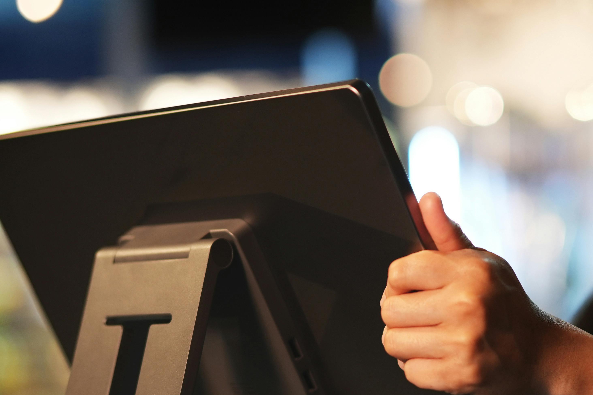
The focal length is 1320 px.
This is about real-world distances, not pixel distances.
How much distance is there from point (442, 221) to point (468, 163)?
492cm

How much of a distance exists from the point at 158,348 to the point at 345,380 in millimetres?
140

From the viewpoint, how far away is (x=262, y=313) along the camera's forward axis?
0.98 m

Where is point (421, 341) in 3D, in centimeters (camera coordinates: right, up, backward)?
(8, -9, -86)

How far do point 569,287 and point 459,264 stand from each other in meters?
4.67

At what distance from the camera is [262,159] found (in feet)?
3.07

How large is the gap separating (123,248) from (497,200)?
4.77 metres

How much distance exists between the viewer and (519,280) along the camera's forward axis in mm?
907

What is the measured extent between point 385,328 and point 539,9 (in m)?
5.17

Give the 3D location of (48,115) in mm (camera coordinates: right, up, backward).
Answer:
(-1141, 376, -6329)

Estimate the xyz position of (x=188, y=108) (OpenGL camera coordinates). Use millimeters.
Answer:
(-76, 63, -957)

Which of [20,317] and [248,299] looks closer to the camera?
[248,299]

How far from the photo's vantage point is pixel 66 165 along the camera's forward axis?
42.4 inches

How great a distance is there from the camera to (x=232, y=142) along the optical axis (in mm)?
948

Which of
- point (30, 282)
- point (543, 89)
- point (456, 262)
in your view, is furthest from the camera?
point (543, 89)

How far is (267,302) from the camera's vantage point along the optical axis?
0.97 m

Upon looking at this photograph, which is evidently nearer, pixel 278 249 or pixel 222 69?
pixel 278 249

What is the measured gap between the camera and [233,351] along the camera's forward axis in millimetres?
1025

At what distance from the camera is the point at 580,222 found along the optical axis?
18.4 ft

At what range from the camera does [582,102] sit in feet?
19.1

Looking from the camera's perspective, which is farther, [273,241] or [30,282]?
[30,282]

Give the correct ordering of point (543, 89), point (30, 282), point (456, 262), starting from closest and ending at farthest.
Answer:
point (456, 262) < point (30, 282) < point (543, 89)

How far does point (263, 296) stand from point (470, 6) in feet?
16.7
